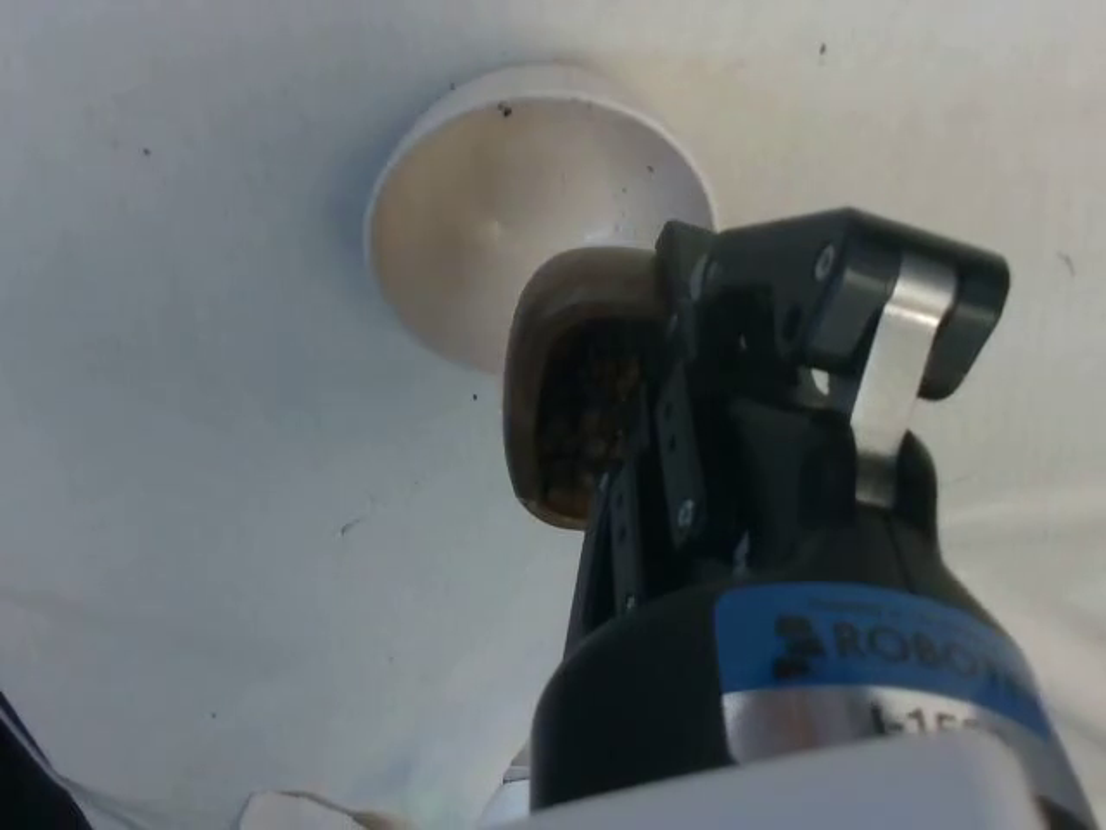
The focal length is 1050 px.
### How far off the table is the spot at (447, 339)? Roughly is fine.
about 0.05 m

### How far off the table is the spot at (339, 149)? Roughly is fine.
about 0.00 m

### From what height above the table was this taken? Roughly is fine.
about 0.34 m

